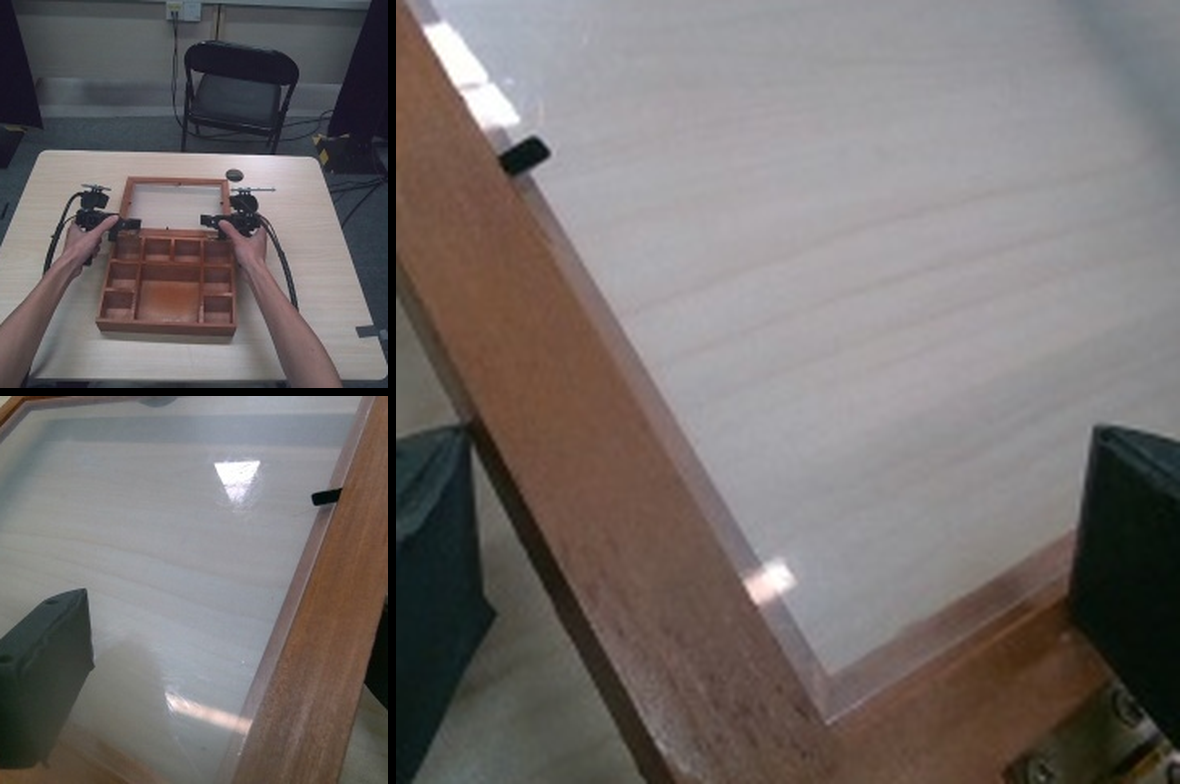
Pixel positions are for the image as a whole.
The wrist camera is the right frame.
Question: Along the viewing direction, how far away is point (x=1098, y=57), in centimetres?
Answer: about 27.5 centimetres

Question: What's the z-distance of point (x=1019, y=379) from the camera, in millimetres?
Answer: about 193 millimetres

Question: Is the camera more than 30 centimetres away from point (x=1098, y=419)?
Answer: nope

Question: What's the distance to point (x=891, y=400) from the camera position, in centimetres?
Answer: about 17.3 centimetres

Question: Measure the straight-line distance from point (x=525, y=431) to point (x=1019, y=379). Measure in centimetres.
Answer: about 13.1 centimetres

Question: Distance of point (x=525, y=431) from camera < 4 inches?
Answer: yep

